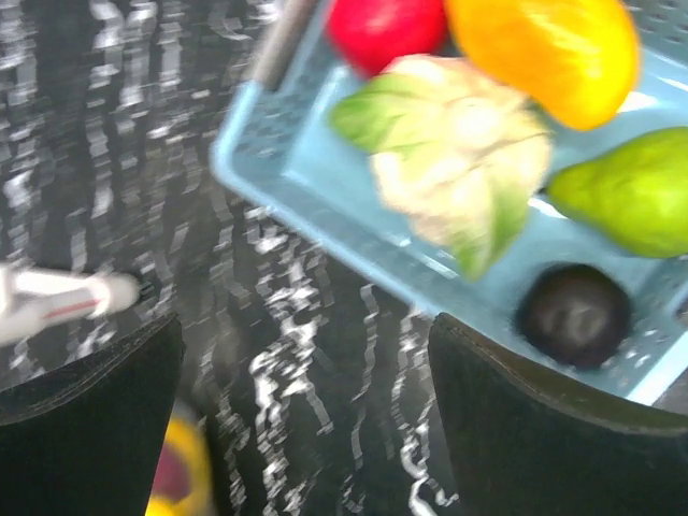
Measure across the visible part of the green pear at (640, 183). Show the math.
True span ≈ 6.7 cm
Opposite edges: (623, 144), (671, 255)
Span in the image = √((671 - 623)² + (255 - 144)²) = 121 px
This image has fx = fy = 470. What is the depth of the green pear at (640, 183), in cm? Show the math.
Depth = focal length × true span / span in the image = 470 × 6.7 / 121 = 26.0 cm
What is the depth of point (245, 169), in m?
0.332
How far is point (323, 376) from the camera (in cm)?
40.0
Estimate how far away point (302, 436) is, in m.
0.413
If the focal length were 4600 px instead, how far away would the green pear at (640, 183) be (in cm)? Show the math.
Depth = focal length × true span / span in the image = 4600 × 6.7 / 121 = 254.7 cm
